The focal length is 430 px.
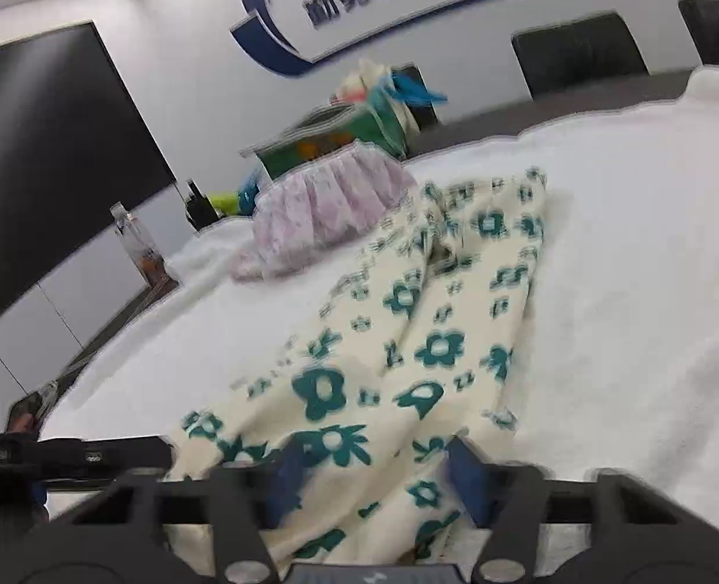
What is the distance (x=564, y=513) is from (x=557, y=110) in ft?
2.705

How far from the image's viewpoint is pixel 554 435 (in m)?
0.169

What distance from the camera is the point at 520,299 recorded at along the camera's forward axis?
0.246 m

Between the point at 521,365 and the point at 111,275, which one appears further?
the point at 111,275

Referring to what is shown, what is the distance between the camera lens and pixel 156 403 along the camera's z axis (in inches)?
15.08

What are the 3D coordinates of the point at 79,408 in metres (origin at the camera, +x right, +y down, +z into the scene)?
(-0.377, 0.143, 0.478)

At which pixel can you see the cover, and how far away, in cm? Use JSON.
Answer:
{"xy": [670, 295], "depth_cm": 20.2}

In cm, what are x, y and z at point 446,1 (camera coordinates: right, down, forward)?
(47.7, -172.3, 210.5)

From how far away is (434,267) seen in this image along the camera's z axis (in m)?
0.315

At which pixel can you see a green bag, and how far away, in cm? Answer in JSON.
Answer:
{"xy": [331, 137], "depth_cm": 78.7}

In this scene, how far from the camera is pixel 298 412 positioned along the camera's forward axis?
172mm

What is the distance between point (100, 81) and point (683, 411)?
10.154ft

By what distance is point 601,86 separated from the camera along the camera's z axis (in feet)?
2.652

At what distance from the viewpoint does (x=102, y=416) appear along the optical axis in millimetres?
423

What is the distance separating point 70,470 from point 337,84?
281.1cm

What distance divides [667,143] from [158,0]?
11.408 feet

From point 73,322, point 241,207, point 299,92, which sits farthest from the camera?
point 299,92

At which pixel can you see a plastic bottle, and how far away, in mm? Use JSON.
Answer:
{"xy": [136, 237], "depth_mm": 875}

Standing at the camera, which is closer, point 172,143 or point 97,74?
point 97,74

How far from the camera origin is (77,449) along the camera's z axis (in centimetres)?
16.0
